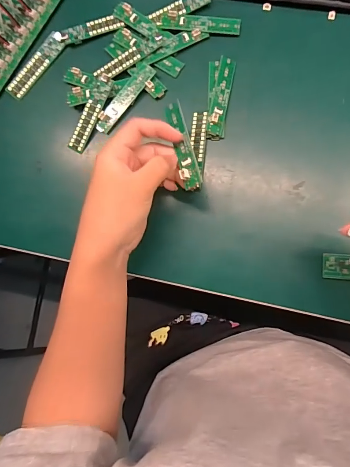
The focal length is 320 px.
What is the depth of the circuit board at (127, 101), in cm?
33.7
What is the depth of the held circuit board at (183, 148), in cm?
28.2
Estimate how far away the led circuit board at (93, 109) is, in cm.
33.9
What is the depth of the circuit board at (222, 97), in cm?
32.8
